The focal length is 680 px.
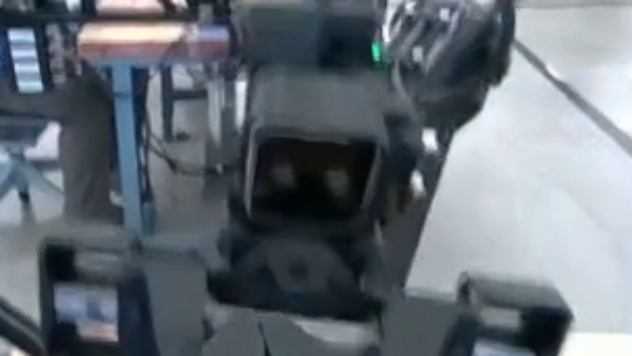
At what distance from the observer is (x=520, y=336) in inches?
9.48

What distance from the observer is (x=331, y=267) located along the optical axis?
245 mm

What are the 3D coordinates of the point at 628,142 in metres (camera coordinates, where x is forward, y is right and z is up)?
(3.260, 1.350, 0.145)

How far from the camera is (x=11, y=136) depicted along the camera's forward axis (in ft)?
6.69

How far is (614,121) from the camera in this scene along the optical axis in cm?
343.4

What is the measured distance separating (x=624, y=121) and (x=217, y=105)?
191.6 cm

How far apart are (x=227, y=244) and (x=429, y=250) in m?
2.22

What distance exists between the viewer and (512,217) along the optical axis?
104.35 inches

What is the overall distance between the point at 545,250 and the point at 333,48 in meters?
2.33

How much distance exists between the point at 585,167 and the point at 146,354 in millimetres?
3038

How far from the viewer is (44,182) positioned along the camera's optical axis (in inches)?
91.75

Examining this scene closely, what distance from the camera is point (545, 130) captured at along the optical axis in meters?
3.35

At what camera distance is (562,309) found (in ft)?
0.78

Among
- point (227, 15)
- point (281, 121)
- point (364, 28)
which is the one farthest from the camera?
point (227, 15)

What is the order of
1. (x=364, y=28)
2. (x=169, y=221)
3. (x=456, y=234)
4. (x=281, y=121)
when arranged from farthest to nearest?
1. (x=456, y=234)
2. (x=169, y=221)
3. (x=364, y=28)
4. (x=281, y=121)

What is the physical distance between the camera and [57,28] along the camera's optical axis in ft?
5.64

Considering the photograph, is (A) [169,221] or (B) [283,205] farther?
(A) [169,221]

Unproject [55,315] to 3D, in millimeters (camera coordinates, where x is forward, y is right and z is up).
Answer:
(229, -93, -49)

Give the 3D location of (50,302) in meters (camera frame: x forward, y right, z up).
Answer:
(0.225, -0.093, -0.044)

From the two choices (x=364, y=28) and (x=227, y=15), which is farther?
(x=227, y=15)

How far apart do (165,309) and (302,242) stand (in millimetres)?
60

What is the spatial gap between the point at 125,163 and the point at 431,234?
1.19m

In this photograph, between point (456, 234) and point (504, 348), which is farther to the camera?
point (456, 234)
